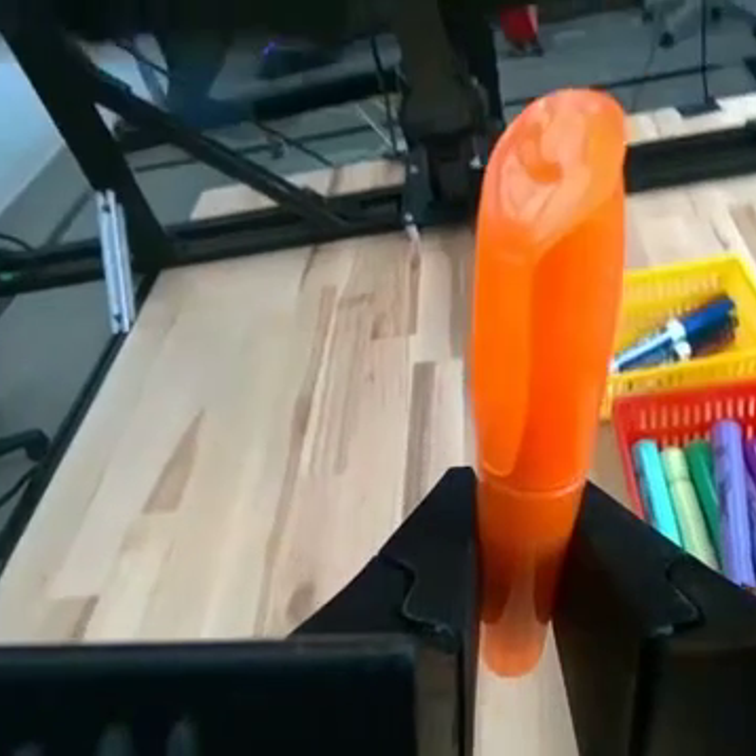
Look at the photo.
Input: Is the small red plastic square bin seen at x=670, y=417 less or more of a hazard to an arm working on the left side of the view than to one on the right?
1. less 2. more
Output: 1
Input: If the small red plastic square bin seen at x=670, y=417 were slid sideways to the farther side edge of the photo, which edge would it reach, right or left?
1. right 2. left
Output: 2
